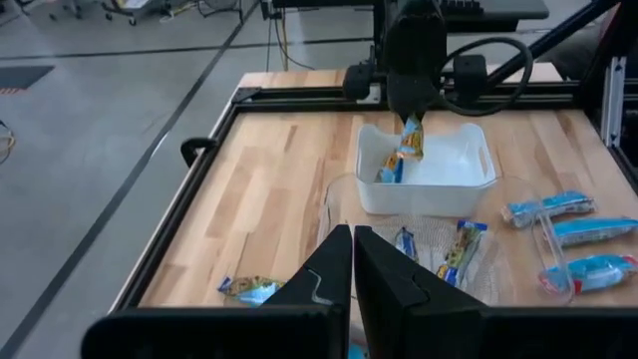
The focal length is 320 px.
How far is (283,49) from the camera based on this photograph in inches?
53.34

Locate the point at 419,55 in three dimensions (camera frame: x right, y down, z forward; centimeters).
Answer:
(9.9, -12.9, 32.6)

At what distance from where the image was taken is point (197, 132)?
219.6cm

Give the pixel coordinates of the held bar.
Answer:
[411,139]

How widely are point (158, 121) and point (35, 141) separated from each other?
941 mm

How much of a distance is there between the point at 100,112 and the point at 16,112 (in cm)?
83.2

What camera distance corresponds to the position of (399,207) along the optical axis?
0.494 metres

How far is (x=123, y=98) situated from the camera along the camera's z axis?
2643 millimetres

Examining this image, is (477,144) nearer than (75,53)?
Yes

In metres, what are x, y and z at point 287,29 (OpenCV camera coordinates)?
(-0.336, -1.508, 3.164)

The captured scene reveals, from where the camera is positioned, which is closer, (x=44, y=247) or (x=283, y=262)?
(x=283, y=262)

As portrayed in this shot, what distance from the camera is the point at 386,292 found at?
0.066m

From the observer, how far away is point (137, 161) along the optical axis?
206.8 cm

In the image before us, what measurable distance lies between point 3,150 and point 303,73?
2.718 meters

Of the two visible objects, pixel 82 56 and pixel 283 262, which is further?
pixel 82 56

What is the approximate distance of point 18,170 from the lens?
2164 millimetres

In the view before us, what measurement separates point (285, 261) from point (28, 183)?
2408mm

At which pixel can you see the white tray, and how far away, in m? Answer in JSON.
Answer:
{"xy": [469, 175], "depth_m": 0.521}

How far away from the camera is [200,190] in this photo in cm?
60.4
